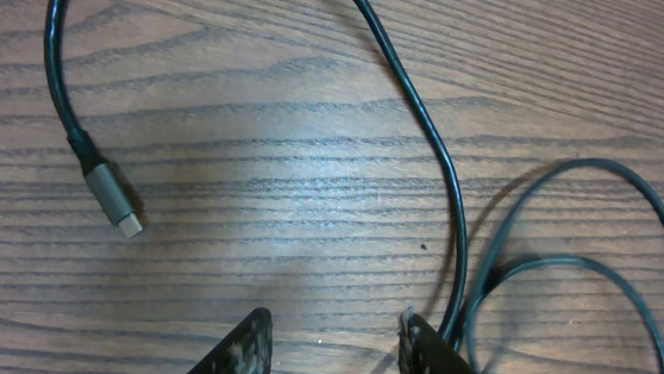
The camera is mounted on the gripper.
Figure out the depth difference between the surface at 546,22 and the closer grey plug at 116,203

by 59 mm

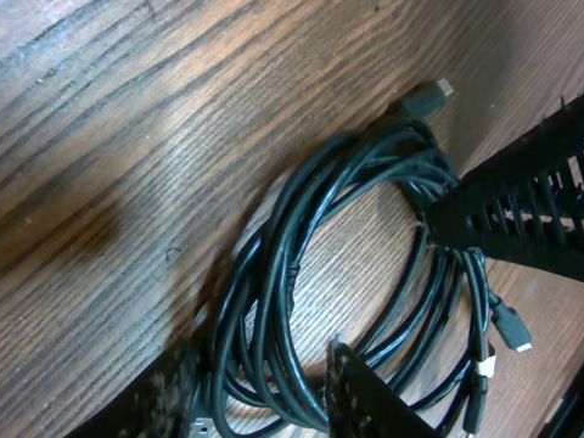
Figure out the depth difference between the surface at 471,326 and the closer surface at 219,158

by 62 mm

